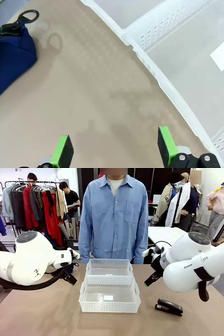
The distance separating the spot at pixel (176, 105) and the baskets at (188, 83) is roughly 3.2 inches.
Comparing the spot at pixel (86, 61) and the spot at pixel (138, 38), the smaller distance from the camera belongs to the spot at pixel (138, 38).
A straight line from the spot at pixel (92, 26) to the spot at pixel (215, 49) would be 8.8 inches long.
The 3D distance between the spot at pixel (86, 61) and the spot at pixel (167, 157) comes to 8.1 inches.
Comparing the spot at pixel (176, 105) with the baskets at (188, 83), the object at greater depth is the baskets at (188, 83).
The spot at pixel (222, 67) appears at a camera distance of 8.8 inches.
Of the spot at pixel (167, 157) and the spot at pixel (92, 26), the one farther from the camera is the spot at pixel (92, 26).
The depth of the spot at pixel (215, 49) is 9.0 inches.
